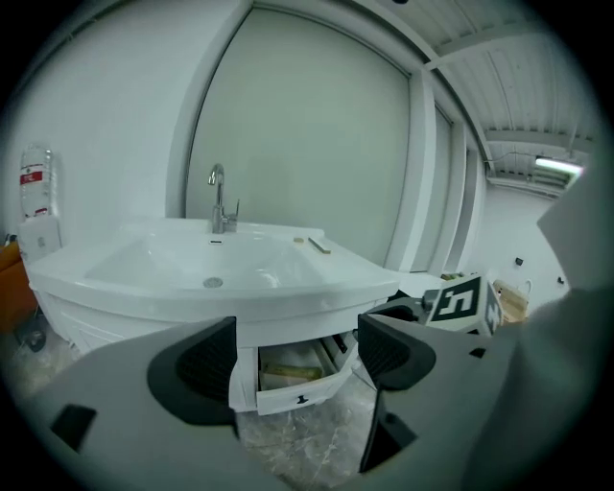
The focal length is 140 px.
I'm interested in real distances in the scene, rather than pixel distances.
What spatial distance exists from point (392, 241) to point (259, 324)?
4.229ft

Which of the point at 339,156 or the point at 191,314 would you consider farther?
the point at 339,156

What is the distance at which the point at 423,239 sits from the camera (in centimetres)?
124.3

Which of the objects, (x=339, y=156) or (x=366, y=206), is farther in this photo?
(x=366, y=206)

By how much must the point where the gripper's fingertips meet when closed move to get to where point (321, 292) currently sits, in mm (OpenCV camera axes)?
(21, 30, 138)

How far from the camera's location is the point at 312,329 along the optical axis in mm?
283

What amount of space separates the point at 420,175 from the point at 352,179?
2.040 ft

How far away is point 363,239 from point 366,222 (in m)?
0.134

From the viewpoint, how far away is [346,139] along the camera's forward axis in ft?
2.559

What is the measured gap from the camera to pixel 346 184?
34.55 inches

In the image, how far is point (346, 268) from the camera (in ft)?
1.376

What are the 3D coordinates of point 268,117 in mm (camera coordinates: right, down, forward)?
(-197, -679, 604)

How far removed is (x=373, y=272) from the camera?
387 millimetres

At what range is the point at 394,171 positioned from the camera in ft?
3.230

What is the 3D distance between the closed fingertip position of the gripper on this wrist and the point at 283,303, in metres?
0.126

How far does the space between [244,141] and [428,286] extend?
163.4cm

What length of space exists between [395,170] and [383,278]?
3.562 feet

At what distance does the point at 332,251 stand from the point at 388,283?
27.2 cm

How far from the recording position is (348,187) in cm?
88.8

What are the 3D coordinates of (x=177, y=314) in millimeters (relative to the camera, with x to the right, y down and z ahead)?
(-190, 101, 161)

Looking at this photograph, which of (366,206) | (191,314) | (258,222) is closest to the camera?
(191,314)

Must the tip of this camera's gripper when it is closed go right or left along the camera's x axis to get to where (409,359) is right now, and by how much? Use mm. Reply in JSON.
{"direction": "right", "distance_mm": 32}

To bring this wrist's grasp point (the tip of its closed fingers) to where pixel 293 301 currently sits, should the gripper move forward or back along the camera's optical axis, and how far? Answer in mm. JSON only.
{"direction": "forward", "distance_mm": 118}

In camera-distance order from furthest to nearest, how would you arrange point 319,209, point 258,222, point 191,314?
point 319,209
point 258,222
point 191,314

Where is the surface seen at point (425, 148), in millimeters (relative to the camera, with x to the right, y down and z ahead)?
(966, -791, 836)

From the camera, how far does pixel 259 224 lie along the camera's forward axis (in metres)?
0.649

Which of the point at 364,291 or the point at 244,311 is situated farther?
the point at 364,291
